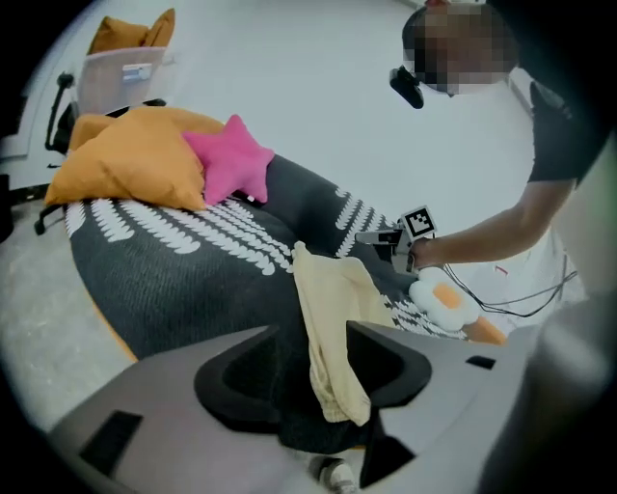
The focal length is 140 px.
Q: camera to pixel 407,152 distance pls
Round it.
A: 23 inches
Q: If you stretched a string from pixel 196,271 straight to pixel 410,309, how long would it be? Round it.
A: 25 inches
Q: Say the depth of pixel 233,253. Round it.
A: 10 inches
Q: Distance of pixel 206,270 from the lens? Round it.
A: 7 inches
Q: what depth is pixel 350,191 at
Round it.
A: 26 inches
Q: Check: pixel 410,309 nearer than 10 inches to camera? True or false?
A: false
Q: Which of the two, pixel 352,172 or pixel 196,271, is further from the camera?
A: pixel 352,172
